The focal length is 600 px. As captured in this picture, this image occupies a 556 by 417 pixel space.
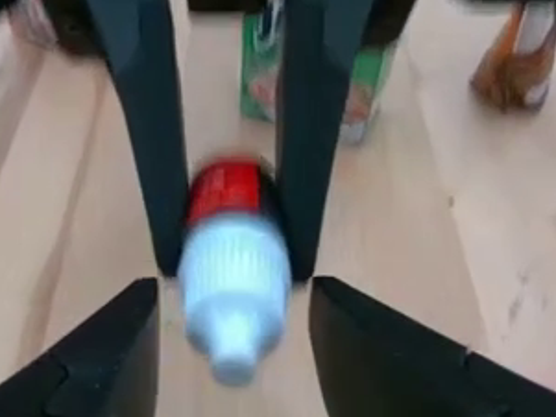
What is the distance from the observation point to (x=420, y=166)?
334mm

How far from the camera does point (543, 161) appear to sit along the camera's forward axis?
13.49 inches

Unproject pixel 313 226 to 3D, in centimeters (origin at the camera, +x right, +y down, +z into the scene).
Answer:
(0.6, 0.3, 10.8)

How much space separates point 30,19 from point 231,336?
0.361 metres

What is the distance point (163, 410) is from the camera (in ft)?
0.761

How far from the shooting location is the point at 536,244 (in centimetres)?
30.4

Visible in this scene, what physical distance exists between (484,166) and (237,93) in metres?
0.144

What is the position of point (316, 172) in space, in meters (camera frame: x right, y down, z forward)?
(0.006, -0.006, 0.110)

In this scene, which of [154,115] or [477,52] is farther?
[477,52]

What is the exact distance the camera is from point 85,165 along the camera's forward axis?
31.5 cm

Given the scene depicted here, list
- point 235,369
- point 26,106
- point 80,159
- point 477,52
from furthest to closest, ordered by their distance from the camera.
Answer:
1. point 477,52
2. point 26,106
3. point 80,159
4. point 235,369

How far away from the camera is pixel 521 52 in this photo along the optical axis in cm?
33.5

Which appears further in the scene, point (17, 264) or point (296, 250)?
point (17, 264)

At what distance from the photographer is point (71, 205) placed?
29.6 cm

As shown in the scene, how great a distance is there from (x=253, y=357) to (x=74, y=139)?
0.909ft

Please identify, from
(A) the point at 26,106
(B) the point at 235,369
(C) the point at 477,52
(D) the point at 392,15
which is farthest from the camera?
(C) the point at 477,52

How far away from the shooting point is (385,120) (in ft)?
1.169

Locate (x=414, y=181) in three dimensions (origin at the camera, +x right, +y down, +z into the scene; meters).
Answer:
(0.069, -0.014, 0.326)

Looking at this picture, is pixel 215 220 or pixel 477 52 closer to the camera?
pixel 215 220

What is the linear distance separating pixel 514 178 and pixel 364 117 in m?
0.082

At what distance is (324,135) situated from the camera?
111 mm

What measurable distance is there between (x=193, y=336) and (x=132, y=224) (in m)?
0.215

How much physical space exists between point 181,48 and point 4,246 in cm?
18.5
